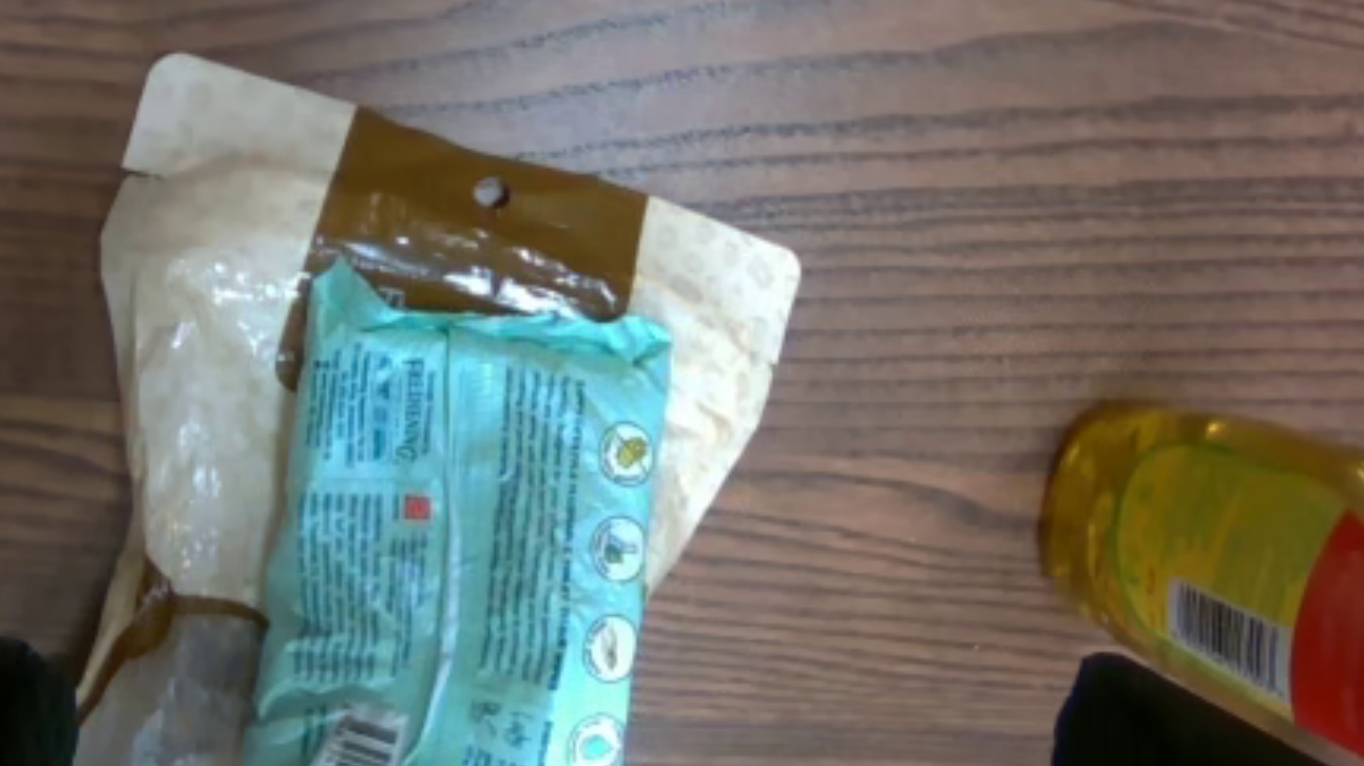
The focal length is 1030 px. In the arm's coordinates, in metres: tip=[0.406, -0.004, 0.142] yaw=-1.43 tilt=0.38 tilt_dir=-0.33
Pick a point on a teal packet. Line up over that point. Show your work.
Teal packet: at (473, 451)
Spot straight below the gripper: (448, 445)
Error right in the image ≈ 0.005 m
Error up in the image ≈ -0.002 m
Image right, in the arm's axes = (cos(yaw), sin(yaw)) = (cos(-1.43), sin(-1.43)) = (0.140, -0.990)
Image up, in the arm's axes = (-sin(yaw), cos(yaw)) = (0.990, 0.140)
Move = error right × image right + error up × image up = 0.005 × (0.140, -0.990) + (-0.002) × (0.990, 0.140) = (-0.001, -0.005) m
New position = tip + move = (0.406, -0.004) + (-0.001, -0.005) = (0.405, -0.009) m
Length of the move = √((-0.001)² + (-0.005)²) = 0.005 m
Lined up to begin with (within 0.02 m)? 0.005 < 0.02, so yes
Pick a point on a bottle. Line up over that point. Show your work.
Bottle: at (1248, 542)
Spot straight below the gripper: (448, 445)
Error right in the image ≈ 0.173 m
Error up in the image ≈ -0.026 m
Image right, in the arm's axes = (cos(yaw), sin(yaw)) = (cos(-1.43), sin(-1.43)) = (0.140, -0.990)
Image up, in the arm's axes = (-sin(yaw), cos(yaw)) = (0.990, 0.140)
Move = error right × image right + error up × image up = 0.173 × (0.140, -0.990) + (-0.026) × (0.990, 0.140) = (-0.002, -0.175) m
New position = tip + move = (0.406, -0.004) + (-0.002, -0.175) = (0.404, -0.179) m
Length of the move = √((-0.002)² + (-0.175)²) = 0.175 m
Lined up to begin with (within 0.02 m)? 0.175 ≥ 0.02, so no
